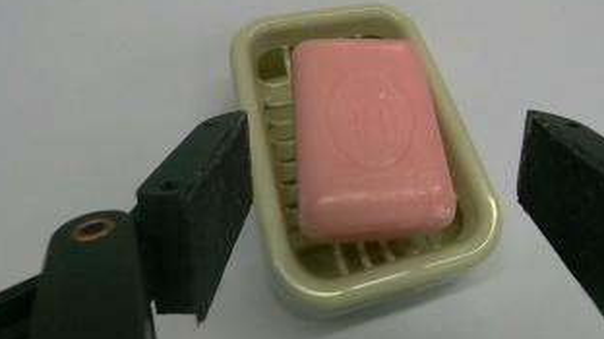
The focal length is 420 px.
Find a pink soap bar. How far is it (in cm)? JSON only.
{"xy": [370, 138], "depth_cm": 14.3}
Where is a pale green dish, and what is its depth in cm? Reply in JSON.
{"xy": [471, 225], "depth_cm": 15.2}
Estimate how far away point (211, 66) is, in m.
0.208
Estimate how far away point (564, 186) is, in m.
0.085
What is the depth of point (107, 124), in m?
0.188
